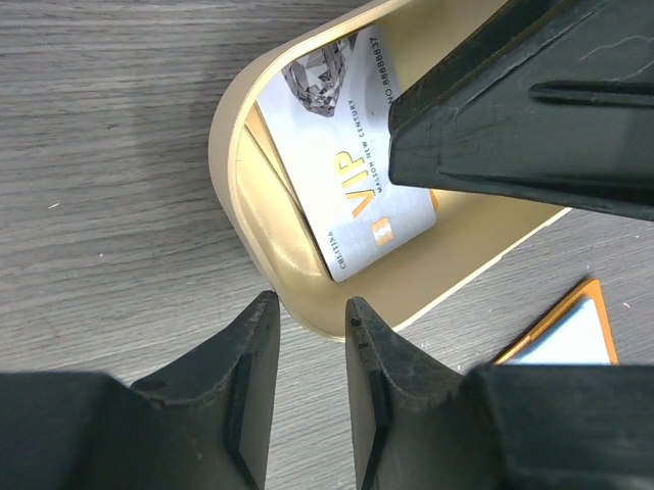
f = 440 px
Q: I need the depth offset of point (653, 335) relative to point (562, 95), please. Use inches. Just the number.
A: 9.3
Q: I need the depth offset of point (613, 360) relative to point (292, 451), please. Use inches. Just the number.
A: 3.5
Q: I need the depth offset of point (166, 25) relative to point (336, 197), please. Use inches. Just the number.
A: -1.3
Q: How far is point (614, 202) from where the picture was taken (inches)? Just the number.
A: 3.9
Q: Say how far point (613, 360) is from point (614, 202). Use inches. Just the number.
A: 10.3
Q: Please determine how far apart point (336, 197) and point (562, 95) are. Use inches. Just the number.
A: 3.6
